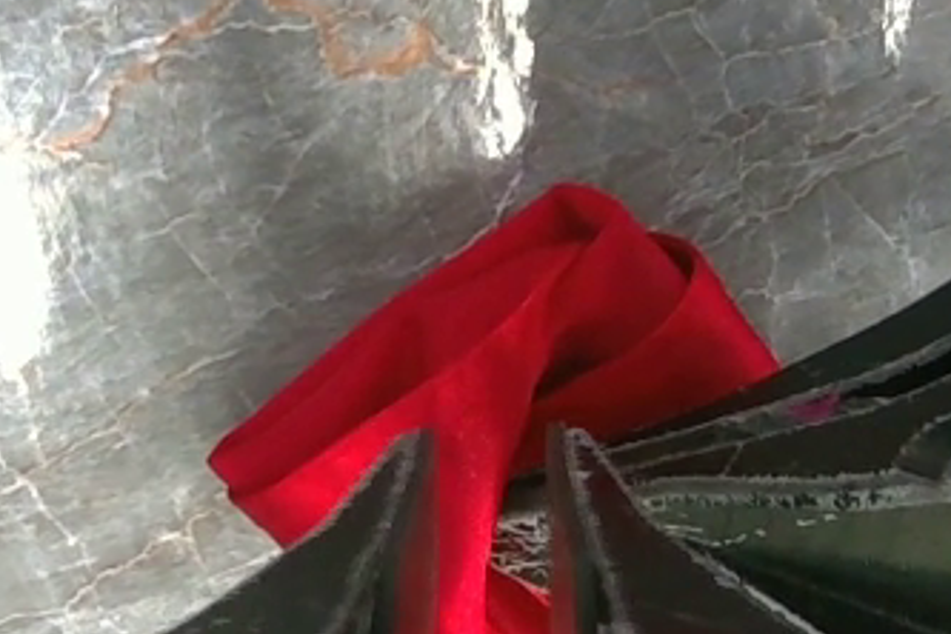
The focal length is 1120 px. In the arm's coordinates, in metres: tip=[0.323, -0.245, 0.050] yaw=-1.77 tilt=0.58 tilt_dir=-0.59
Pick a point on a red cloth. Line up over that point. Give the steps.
Red cloth: at (589, 321)
Going straight down, the gripper lands at: (476, 431)
Gap right in the picture ≈ 0.019 m
Gap up in the picture ≈ 0.013 m
Picture right, in the arm's axes = (cos(yaw), sin(yaw)) = (cos(-1.77), sin(-1.77)) = (-0.198, -0.980)
Picture up, in the arm's axes = (-sin(yaw), cos(yaw)) = (0.980, -0.198)
Move = gap right * picture right + gap up * picture up = 0.019 * (-0.198, -0.980) + 0.013 * (0.980, -0.198) = (0.009, -0.021) m
New position = tip + move = (0.323, -0.245) + (0.009, -0.021) = (0.332, -0.266) m
Length of the move = sqrt(0.009^2 + (-0.021)^2) = 0.023 m
Lined up to begin with (within 0.02 m)? 0.023 >= 0.02, so no
